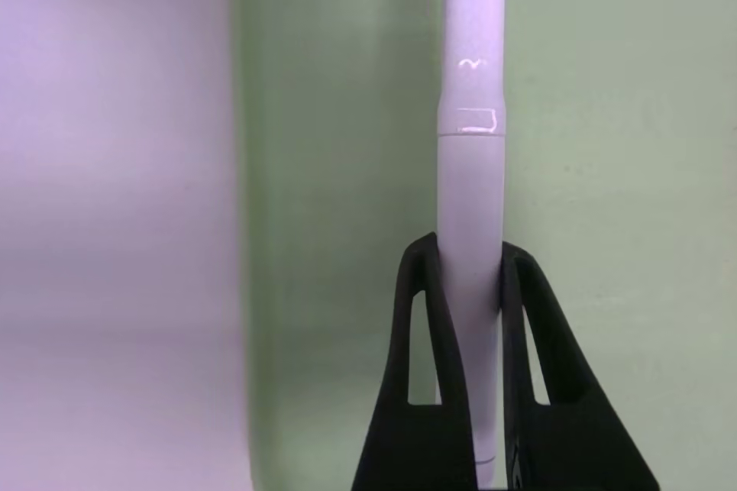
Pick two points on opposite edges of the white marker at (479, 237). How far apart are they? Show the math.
Real span ≈ 1.9 cm
Edge pixels: (437, 237), (502, 238)
Span in the image = sqrt((502 - 437)^2 + (238 - 237)^2) = 65 px
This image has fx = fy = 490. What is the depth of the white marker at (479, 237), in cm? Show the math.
Distance = focal length * real span / span in the image = 490 * 1.9 / 65 = 14.3 cm
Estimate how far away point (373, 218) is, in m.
0.152
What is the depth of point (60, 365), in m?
0.159
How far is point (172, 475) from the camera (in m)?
0.165
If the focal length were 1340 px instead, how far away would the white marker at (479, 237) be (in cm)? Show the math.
Distance = focal length * real span / span in the image = 1340 * 1.9 / 65 = 39.2 cm
